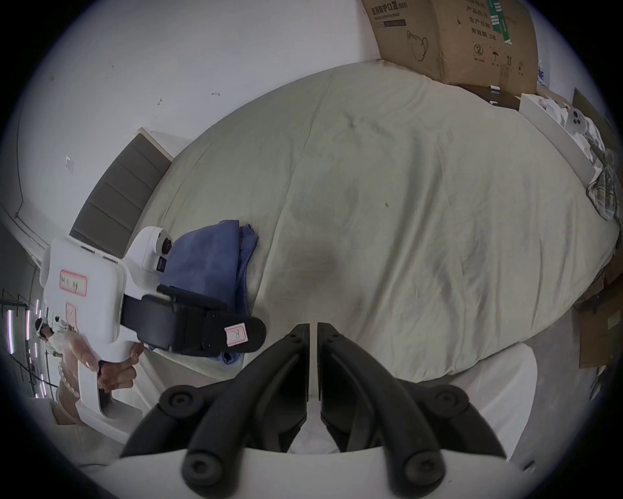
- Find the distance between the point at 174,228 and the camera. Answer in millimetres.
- The depth is 387 millimetres.
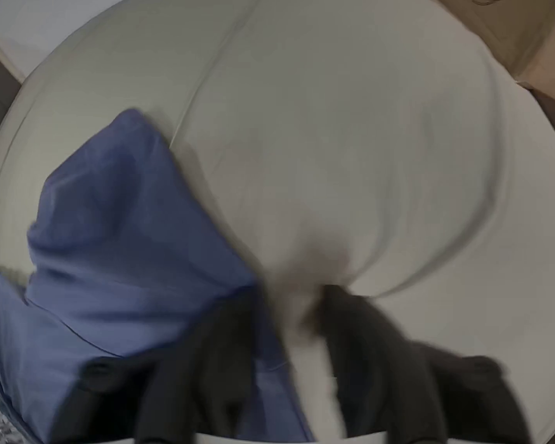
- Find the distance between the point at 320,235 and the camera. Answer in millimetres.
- The depth is 112 millimetres.
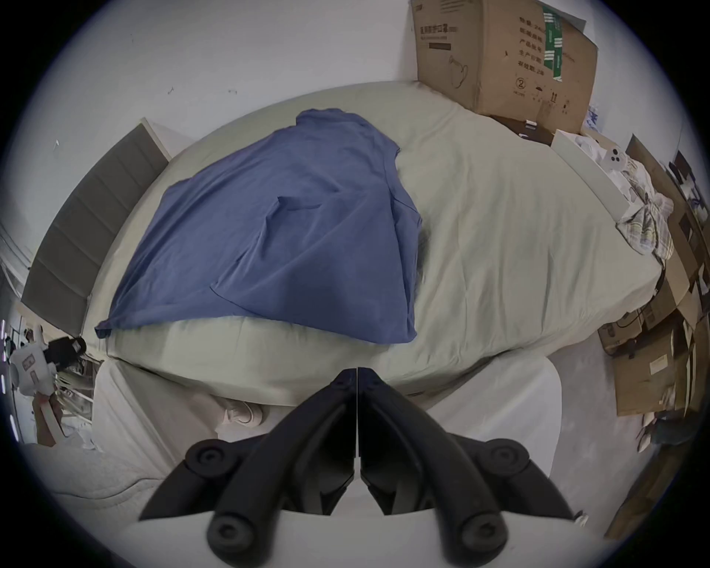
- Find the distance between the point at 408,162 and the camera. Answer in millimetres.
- The depth is 293 millimetres.
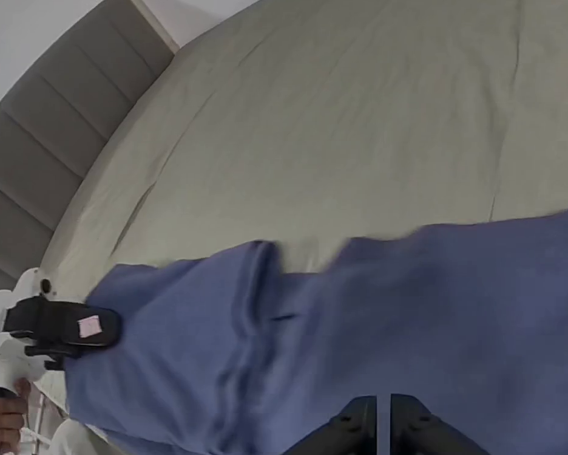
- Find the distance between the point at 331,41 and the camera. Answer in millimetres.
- The depth is 474 millimetres.
